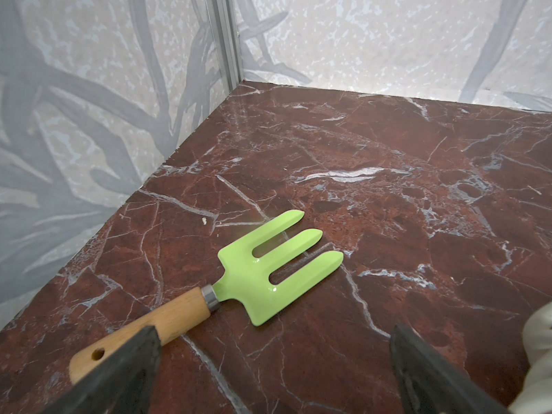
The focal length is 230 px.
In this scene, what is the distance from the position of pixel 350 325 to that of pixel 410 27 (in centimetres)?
37.7

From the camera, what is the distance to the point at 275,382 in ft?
0.478

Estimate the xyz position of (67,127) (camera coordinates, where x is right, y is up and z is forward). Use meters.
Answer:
(-0.206, 0.074, 0.226)

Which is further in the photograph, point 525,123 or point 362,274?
point 525,123

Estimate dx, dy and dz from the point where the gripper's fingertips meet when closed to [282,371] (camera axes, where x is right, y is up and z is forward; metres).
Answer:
(0.005, -0.049, 0.053)

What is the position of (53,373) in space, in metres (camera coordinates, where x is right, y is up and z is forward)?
(-0.150, -0.105, 0.155)

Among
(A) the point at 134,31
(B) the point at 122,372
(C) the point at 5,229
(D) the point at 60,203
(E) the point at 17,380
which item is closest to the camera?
(B) the point at 122,372

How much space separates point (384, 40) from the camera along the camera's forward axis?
0.344 metres

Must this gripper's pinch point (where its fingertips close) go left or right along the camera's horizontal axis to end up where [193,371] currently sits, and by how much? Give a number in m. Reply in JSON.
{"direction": "left", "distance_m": 0.054}

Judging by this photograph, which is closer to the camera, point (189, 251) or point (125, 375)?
point (125, 375)

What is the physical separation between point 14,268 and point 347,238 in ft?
1.000

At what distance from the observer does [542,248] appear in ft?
0.625

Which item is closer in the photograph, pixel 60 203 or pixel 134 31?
pixel 60 203

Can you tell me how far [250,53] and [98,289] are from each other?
16.16 inches

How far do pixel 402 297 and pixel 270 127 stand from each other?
0.813ft

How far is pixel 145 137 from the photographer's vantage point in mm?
310

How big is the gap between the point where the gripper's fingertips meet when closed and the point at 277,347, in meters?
0.073

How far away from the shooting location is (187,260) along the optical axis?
0.665 ft

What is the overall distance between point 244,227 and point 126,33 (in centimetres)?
24.8

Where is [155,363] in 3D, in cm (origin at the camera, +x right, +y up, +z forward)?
(-4.8, -5.9, 9.3)

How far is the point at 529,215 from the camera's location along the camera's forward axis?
8.28 inches

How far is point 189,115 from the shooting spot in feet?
1.234

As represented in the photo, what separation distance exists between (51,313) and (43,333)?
14mm

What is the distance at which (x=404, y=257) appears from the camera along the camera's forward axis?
0.192 m

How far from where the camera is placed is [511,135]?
0.281 m

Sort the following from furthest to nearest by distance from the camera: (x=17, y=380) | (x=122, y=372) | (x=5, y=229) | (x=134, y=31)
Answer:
(x=134, y=31) → (x=5, y=229) → (x=17, y=380) → (x=122, y=372)

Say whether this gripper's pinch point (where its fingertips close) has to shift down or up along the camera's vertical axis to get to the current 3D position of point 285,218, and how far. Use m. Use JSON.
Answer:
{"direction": "up", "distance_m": 0.040}
